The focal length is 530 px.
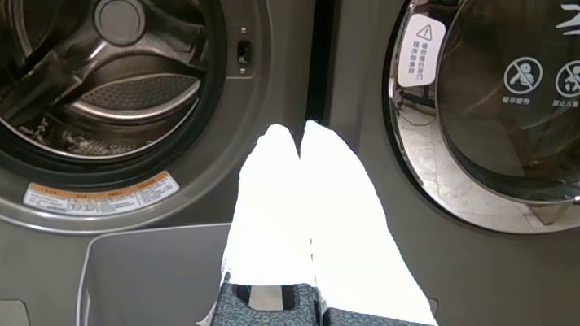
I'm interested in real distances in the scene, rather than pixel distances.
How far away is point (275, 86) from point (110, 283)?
0.405 meters

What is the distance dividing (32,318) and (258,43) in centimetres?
60.3

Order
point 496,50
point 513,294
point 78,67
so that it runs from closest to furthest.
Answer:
point 496,50
point 513,294
point 78,67

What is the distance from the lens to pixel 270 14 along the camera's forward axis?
0.736 m

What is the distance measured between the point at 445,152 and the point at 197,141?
0.380 metres

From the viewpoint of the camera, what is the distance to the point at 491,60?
0.761 m

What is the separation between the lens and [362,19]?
2.387ft

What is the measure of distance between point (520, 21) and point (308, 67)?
298 millimetres

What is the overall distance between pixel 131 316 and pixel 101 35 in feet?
2.219

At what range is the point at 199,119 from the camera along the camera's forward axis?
0.800 metres

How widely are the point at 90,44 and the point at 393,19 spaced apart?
31.27 inches

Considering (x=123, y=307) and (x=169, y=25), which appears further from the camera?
(x=169, y=25)

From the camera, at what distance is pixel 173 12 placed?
121.1cm

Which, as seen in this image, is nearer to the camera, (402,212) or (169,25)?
(402,212)

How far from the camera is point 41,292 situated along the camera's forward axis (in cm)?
85.2

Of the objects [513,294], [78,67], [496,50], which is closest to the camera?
[496,50]

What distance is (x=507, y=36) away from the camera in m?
0.749

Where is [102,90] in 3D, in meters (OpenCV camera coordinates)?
(-0.451, -0.174, 1.234)

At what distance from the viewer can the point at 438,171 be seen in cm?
82.5

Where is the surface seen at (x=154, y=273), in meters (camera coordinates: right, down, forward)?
(-0.222, 0.181, 0.844)

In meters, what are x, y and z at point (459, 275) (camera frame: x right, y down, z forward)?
(0.292, 0.195, 0.929)

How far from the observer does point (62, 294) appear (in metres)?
0.858

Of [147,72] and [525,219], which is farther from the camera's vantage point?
[147,72]
